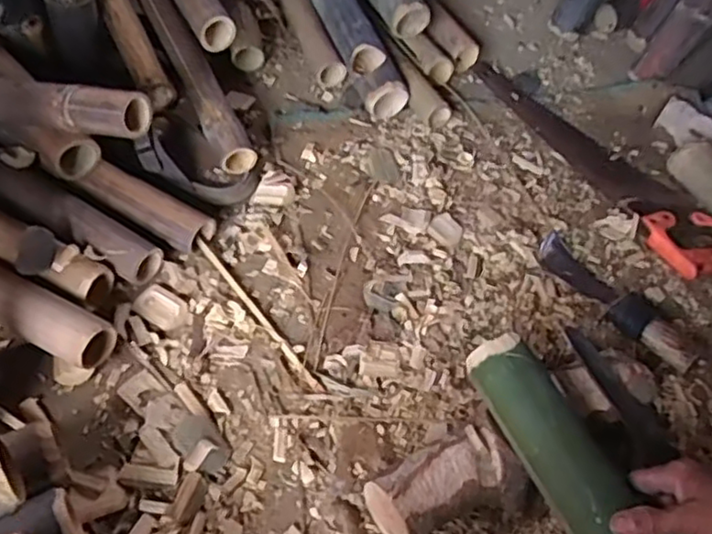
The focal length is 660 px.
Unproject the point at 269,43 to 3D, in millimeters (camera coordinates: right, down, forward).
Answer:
(-144, -374, 1093)

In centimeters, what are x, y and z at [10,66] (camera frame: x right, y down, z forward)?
(-44.2, -25.7, 84.2)

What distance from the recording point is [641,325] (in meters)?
0.810

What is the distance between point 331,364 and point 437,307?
0.148 metres

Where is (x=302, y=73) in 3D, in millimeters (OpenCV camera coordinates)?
(-85, -309, 1044)

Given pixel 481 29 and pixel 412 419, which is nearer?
pixel 412 419

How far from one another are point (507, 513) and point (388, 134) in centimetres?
56.1

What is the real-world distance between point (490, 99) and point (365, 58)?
8.39 inches

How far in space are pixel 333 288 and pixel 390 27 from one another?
49.0 centimetres

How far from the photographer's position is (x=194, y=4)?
2.948 ft

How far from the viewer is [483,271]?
2.771ft

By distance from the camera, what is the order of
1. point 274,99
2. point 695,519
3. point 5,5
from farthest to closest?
point 274,99
point 5,5
point 695,519

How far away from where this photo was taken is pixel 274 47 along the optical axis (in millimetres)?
1087

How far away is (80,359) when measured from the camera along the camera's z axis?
0.689 m

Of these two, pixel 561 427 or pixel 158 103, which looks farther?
pixel 158 103

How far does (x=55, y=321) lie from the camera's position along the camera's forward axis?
0.695 m

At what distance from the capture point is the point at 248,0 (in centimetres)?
107.8

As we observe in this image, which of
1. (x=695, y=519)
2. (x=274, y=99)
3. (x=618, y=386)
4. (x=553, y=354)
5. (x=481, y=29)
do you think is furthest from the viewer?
(x=481, y=29)

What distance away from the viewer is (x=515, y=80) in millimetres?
1094

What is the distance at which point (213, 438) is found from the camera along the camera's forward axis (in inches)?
26.83

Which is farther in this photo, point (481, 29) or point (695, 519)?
point (481, 29)

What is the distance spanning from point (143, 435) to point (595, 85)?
0.881 meters

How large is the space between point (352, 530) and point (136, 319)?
0.333m
